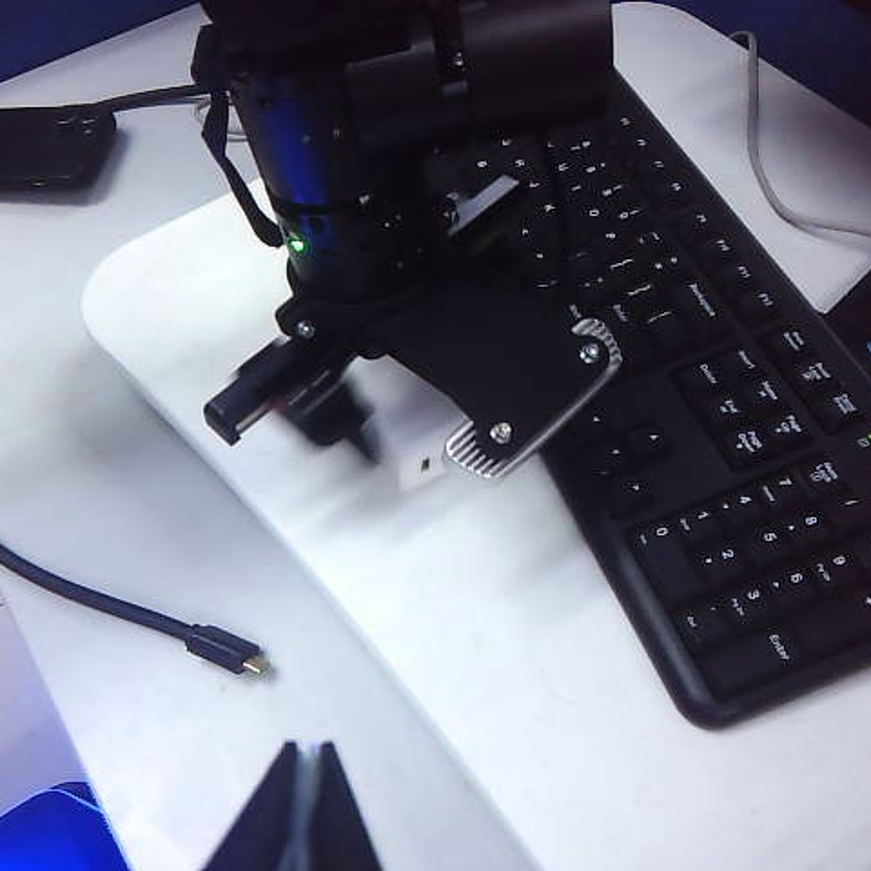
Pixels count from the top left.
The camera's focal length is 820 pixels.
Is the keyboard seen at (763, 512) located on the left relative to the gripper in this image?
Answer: no
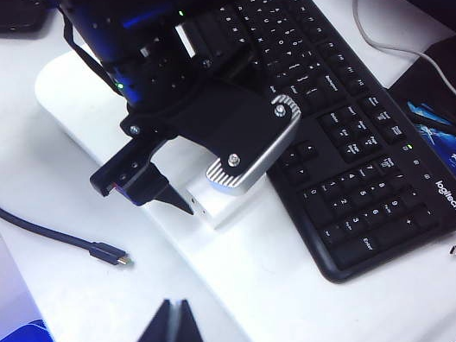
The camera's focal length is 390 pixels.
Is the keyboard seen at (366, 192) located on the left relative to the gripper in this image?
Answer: no
